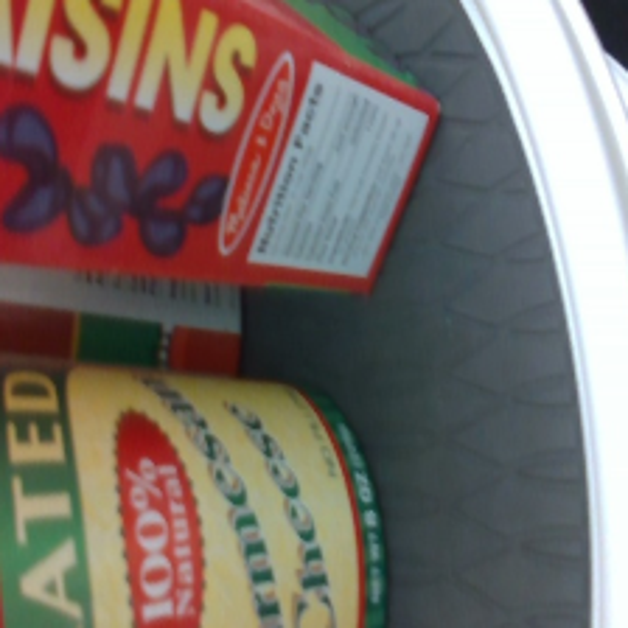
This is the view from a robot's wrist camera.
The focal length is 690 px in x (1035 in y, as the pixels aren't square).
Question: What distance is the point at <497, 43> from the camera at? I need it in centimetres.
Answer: 15.1 cm.

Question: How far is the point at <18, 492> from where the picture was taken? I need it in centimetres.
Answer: 10.6 cm.

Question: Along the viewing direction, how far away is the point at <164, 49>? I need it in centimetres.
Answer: 10.8 cm.

